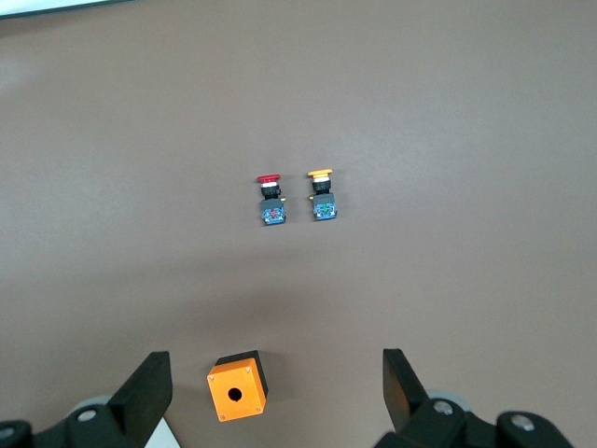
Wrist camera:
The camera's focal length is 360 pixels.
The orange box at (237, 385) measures 8 centimeters across.
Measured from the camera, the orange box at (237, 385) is 55 centimeters away.
